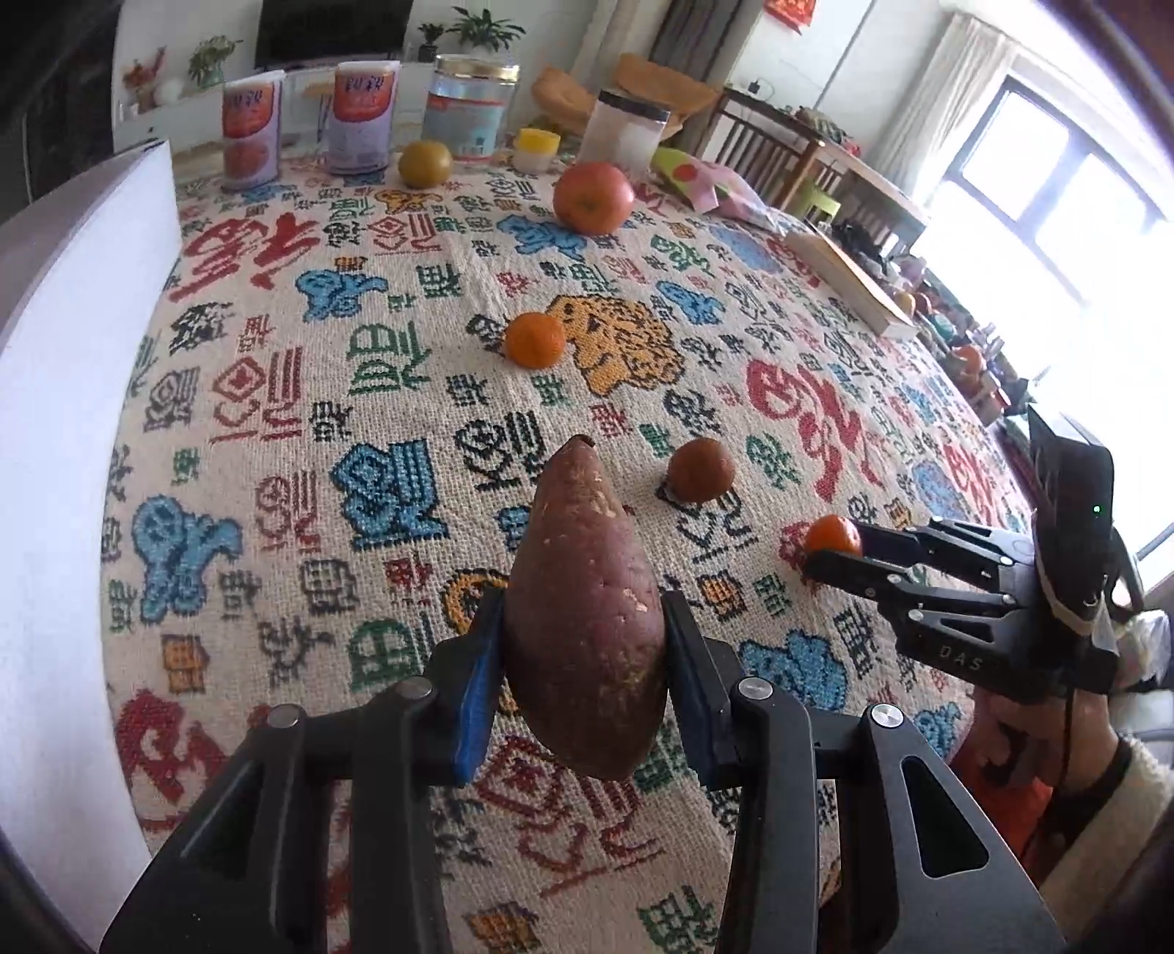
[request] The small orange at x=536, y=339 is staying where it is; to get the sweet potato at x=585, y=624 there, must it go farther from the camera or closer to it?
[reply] Farther.
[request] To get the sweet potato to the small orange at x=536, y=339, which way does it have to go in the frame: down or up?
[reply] Up.
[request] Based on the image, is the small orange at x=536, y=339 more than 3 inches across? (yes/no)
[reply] No.
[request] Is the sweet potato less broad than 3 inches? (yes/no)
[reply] Yes.
